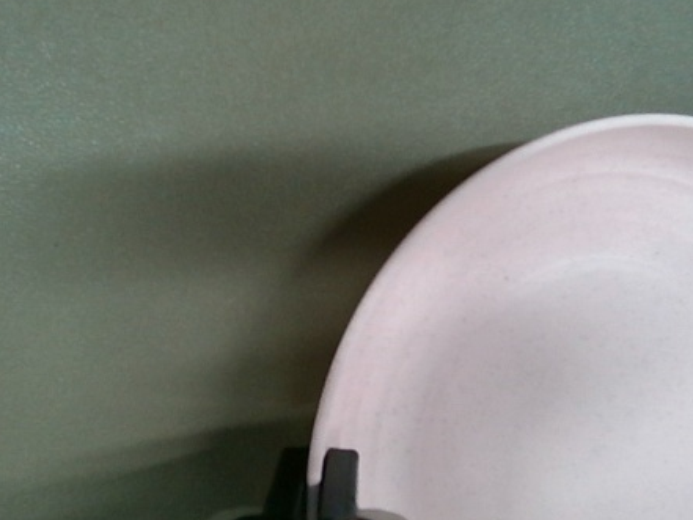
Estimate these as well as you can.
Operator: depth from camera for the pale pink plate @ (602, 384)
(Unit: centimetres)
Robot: Its depth is about 17.9 centimetres.
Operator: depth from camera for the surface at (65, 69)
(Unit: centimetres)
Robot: Its depth is about 13.9 centimetres.
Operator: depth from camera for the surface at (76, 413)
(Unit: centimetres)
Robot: Its depth is about 14.9 centimetres.
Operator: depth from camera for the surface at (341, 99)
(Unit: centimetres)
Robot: Its depth is about 15.5 centimetres.
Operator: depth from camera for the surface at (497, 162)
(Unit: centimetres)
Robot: Its depth is about 15.2 centimetres.
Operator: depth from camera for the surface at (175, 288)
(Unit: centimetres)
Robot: Its depth is about 15.1 centimetres.
